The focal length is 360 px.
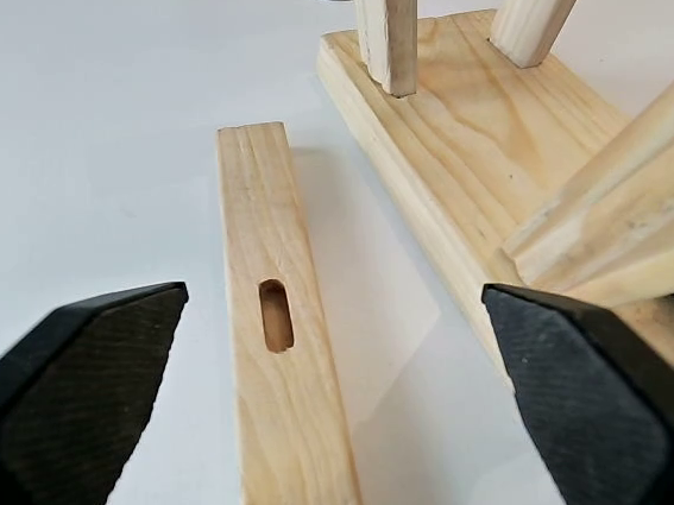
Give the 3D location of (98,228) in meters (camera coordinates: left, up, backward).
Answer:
(0.120, 0.012, -0.180)

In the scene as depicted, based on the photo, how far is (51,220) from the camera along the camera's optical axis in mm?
182

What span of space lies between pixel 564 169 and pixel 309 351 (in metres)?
0.156

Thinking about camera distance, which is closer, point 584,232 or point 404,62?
point 584,232

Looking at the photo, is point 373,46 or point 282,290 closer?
point 282,290

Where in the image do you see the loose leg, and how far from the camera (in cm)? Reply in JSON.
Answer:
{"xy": [259, 213], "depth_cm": 15.7}

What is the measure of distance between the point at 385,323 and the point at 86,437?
11.9 centimetres

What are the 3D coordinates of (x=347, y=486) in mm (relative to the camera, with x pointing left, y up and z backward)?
(-3, -68, -102)

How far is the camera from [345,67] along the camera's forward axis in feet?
0.732

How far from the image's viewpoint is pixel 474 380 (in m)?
0.147

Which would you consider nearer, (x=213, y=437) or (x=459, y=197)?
(x=213, y=437)

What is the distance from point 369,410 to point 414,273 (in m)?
0.068

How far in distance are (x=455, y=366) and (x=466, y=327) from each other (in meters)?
0.020

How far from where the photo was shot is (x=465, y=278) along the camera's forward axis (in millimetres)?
154

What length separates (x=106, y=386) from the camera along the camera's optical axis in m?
0.066

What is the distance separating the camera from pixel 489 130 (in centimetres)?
19.9

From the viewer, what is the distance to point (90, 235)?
7.00 inches

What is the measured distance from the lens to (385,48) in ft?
0.633
